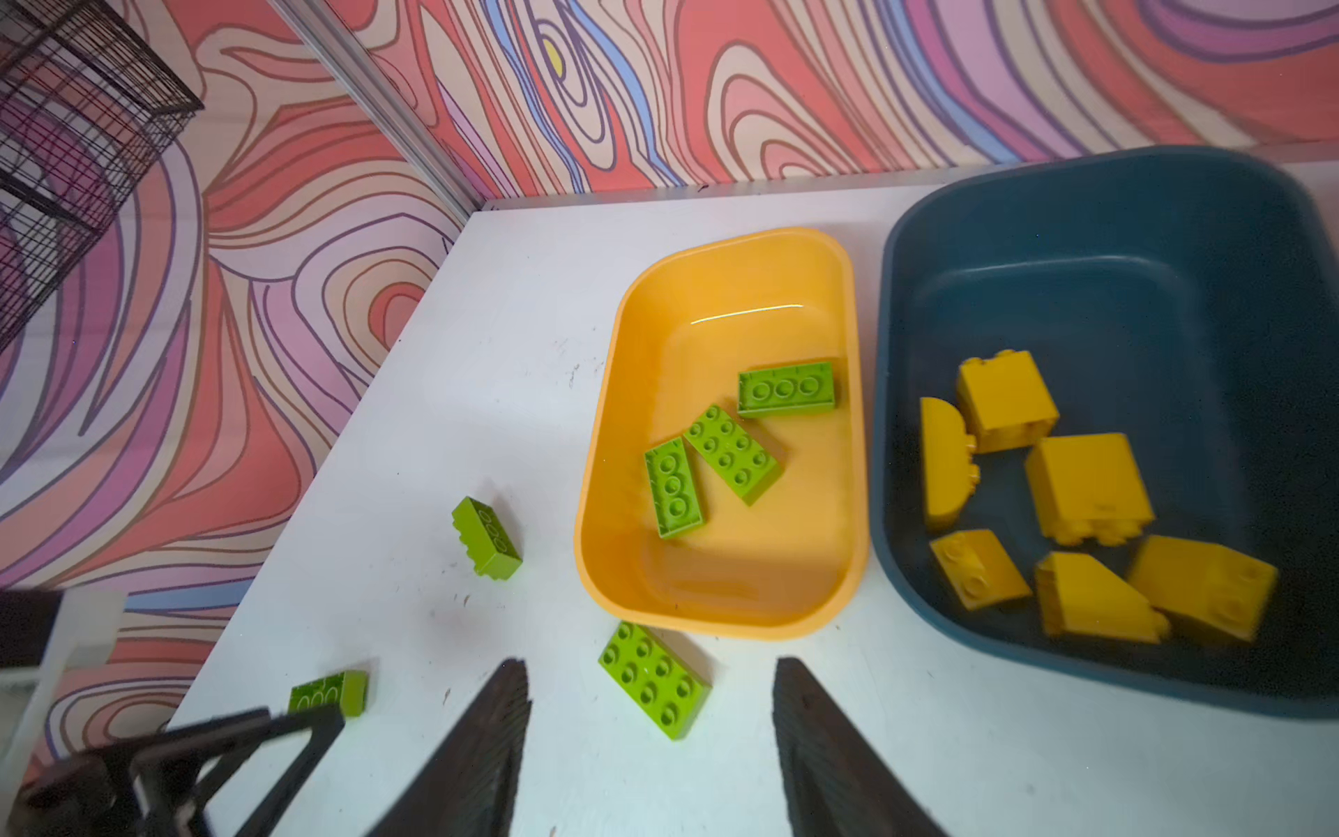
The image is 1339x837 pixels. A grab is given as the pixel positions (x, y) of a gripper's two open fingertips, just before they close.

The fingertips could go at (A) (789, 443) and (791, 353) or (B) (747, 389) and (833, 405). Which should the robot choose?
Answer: A

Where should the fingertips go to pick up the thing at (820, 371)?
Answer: [[786, 363], [788, 432]]

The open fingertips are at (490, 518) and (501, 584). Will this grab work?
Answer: No

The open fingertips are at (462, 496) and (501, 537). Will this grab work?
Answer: No

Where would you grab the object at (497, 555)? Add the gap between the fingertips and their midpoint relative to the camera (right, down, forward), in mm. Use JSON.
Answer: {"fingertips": [[465, 575], [519, 513]], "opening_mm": 63, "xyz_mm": [-123, 98, 387]}

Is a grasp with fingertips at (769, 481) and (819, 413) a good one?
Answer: No

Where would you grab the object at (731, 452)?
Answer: [[706, 484], [761, 430]]

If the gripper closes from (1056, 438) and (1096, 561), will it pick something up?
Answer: No

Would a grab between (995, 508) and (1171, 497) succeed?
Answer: Yes

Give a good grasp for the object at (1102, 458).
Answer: [[1008, 501], [1151, 498]]

